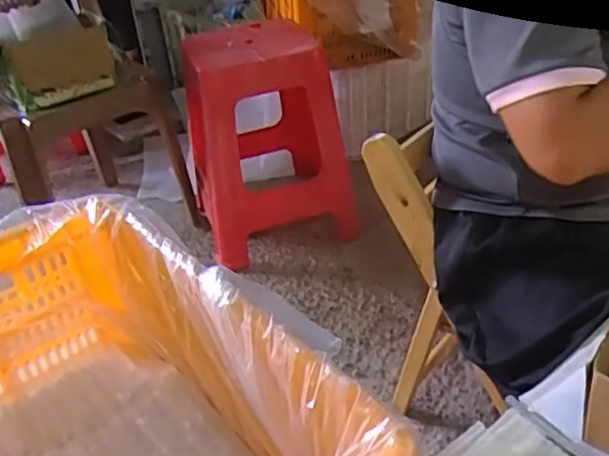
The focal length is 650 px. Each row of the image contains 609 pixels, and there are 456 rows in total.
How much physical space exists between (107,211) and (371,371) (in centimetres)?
69.8

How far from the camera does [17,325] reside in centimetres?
70.1

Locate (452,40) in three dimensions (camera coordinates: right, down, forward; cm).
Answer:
(16.8, -21.3, 73.7)

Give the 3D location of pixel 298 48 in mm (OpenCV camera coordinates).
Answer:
(-12, -357, 1296)

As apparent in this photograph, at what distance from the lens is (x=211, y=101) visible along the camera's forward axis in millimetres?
1239

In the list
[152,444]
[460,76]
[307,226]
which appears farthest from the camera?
[307,226]

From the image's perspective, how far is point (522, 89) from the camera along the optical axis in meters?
0.612

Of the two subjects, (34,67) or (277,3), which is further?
(277,3)

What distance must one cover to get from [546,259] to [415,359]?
36.8 cm

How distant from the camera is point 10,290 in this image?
0.680 m

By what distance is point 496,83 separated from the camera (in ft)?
2.074

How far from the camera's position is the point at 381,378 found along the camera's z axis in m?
1.214

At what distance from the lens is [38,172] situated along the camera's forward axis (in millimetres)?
1272

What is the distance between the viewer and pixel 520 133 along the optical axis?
633mm

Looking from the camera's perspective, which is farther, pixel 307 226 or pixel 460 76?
pixel 307 226

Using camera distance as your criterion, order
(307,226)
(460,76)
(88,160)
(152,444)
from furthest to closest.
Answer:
1. (88,160)
2. (307,226)
3. (460,76)
4. (152,444)

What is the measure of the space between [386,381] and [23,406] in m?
0.679

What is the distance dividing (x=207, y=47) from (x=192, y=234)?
476 mm

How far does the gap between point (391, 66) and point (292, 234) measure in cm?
51.9

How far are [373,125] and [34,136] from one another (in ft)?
2.738

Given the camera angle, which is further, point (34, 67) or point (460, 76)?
point (34, 67)

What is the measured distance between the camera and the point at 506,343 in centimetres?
73.1

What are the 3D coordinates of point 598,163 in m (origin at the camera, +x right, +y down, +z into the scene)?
(0.273, -0.060, 0.606)
